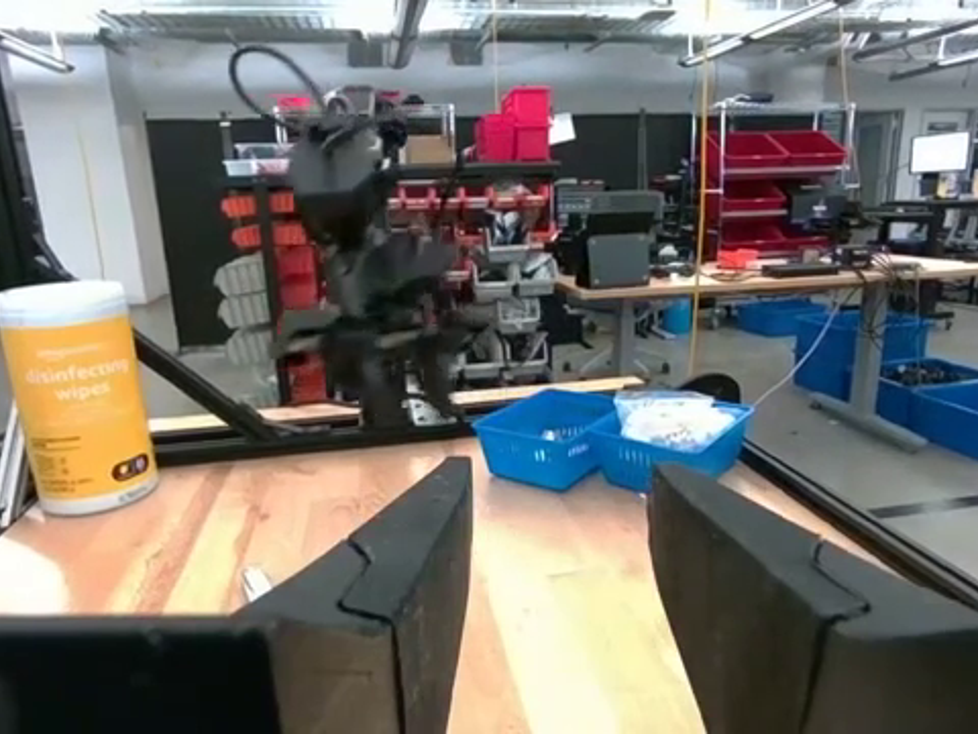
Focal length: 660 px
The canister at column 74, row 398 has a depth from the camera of 60cm.
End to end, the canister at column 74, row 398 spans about 21cm.
